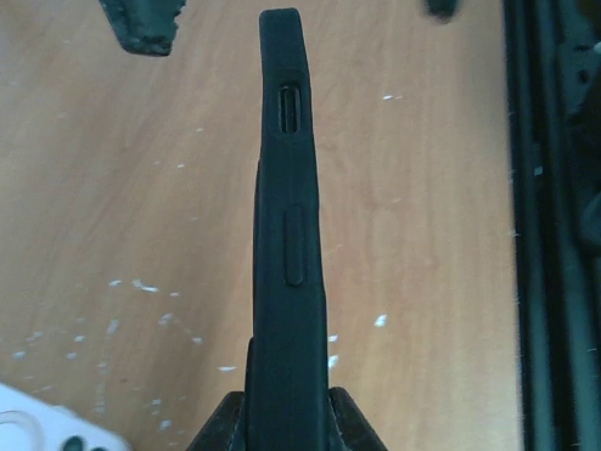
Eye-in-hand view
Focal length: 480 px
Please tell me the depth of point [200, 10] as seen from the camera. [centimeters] 53.1 centimetres
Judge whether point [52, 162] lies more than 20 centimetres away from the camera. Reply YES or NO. YES
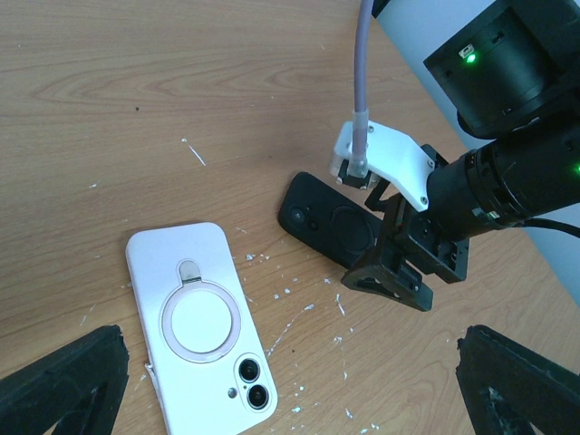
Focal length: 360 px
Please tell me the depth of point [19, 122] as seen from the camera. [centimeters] 25.8 centimetres
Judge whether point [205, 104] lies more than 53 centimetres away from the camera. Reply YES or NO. NO
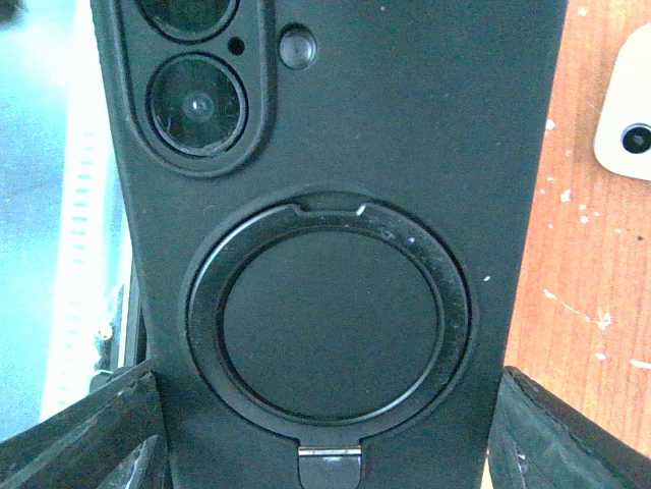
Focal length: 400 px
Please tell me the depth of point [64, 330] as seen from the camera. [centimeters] 30.8 centimetres
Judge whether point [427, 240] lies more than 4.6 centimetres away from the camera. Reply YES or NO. YES
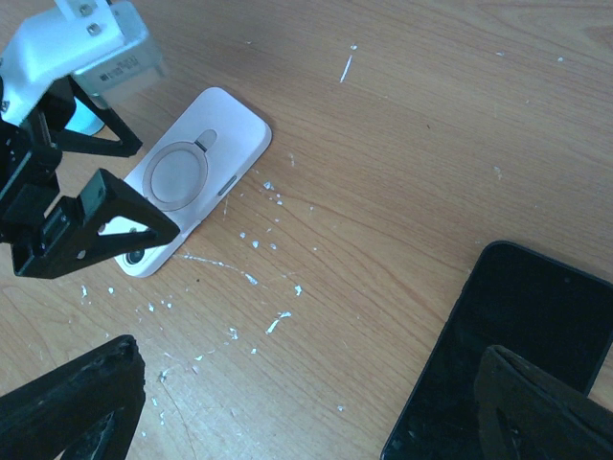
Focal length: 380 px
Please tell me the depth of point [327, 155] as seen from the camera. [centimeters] 26.5 centimetres
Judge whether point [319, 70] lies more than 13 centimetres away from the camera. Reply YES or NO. YES
